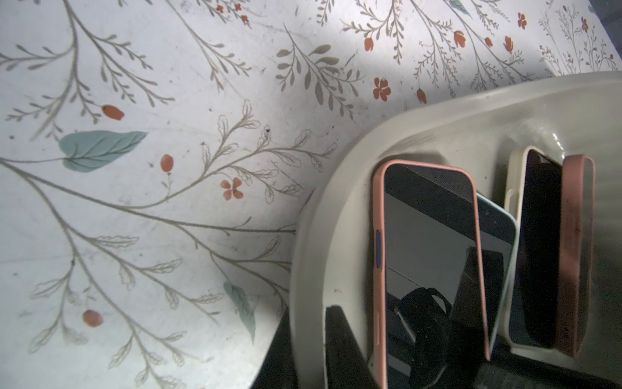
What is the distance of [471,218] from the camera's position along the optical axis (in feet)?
0.474

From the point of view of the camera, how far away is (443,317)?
0.430ft

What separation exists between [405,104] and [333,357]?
0.163 metres

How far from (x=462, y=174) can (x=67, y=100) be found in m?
0.217

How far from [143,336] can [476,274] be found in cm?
19.0

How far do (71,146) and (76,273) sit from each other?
0.052 m

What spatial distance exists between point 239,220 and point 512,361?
0.531 feet

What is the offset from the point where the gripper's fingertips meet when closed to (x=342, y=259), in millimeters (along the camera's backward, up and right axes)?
(-31, 15, 19)

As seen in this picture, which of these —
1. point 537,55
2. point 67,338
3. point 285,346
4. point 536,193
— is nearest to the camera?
point 285,346

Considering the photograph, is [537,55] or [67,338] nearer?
[67,338]

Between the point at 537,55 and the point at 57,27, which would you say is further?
the point at 537,55

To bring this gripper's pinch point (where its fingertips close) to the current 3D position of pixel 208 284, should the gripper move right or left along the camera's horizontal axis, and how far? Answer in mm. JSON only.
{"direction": "left", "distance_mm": 53}

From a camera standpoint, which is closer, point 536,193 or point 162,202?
point 162,202

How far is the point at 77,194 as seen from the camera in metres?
0.096

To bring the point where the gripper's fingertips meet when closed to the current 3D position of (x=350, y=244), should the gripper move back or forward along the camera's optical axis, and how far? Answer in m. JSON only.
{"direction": "forward", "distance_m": 0.033}

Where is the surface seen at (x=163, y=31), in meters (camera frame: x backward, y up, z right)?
(-0.111, 0.077, -0.075)

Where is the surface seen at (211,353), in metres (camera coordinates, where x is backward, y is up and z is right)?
(-0.111, -0.077, -0.051)

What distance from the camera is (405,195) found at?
133 mm

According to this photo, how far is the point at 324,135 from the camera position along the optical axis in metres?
0.141

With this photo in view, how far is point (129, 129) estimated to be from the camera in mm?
104

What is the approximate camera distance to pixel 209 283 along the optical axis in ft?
0.369

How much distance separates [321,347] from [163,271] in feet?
0.272

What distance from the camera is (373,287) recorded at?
5.06 inches

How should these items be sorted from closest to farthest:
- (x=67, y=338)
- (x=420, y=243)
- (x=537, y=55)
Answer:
1. (x=67, y=338)
2. (x=420, y=243)
3. (x=537, y=55)

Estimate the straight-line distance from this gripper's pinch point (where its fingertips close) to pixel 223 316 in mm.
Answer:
50

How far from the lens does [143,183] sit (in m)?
0.105

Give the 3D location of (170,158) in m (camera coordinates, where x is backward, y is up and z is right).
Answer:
(-0.109, 0.016, -0.070)
